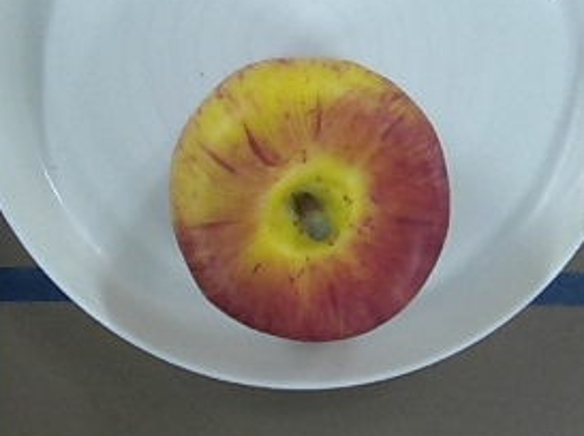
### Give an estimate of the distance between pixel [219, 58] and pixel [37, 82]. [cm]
Roughly 5.1 cm.

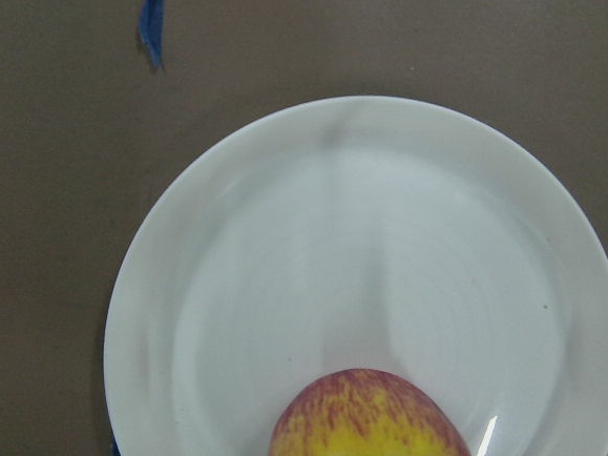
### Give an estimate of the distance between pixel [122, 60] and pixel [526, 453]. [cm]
Roughly 21.8 cm.

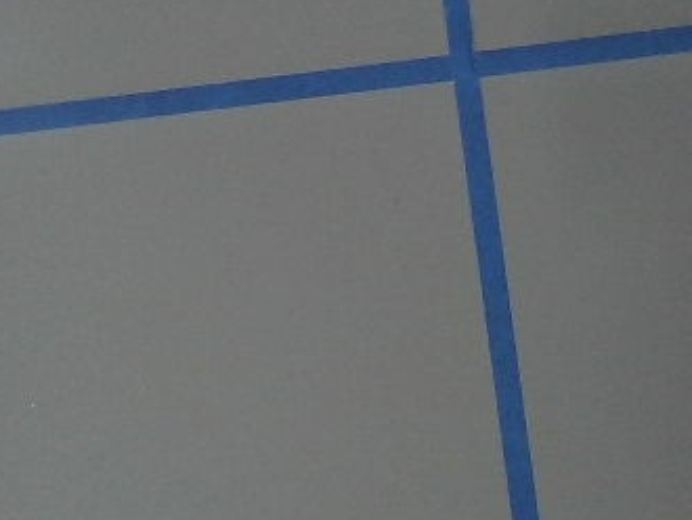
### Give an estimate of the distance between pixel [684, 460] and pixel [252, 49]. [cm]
Roughly 21.9 cm.

